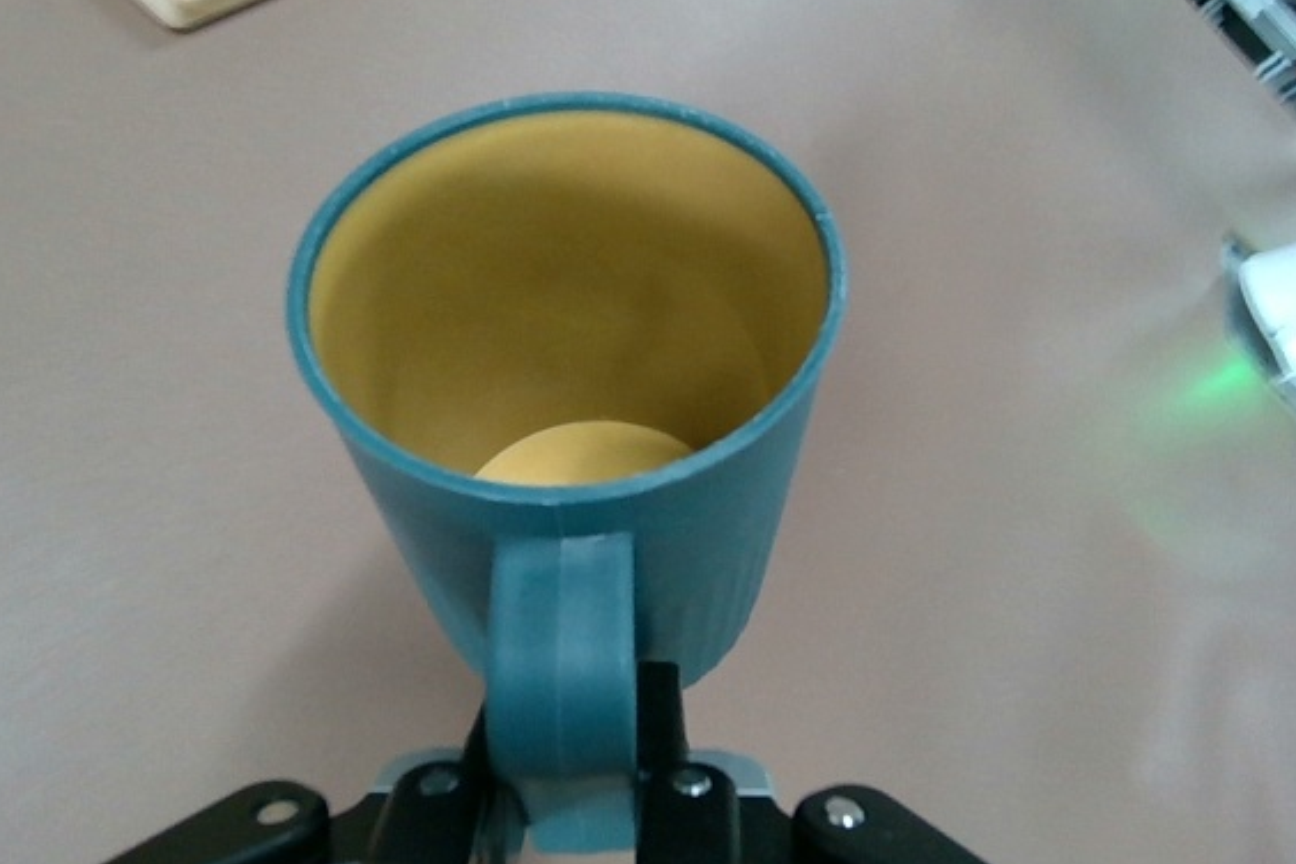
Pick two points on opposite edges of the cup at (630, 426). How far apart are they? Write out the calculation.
Real size ≈ 9.9 cm
Edge pixels: (476, 108), (734, 639)
Size in pixels = √((734 − 476)² + (639 − 108)²) = 590 px
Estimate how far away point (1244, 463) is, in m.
0.690
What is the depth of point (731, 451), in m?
0.109
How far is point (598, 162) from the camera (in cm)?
15.0
